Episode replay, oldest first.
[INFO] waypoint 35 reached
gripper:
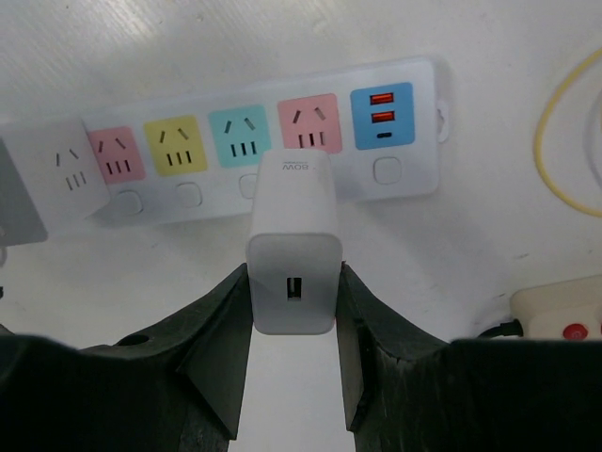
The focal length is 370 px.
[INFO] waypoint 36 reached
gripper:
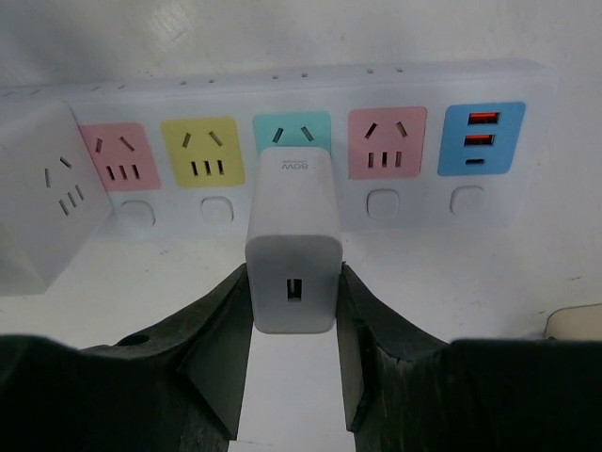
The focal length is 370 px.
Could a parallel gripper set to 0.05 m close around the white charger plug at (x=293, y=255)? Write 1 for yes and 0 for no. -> 1
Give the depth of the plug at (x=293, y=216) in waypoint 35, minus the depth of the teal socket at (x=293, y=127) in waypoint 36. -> -0.040 m
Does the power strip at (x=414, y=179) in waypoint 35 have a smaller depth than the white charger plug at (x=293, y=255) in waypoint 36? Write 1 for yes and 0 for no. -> 0
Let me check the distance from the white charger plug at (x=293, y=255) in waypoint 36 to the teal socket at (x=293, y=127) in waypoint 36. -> 0.068 m
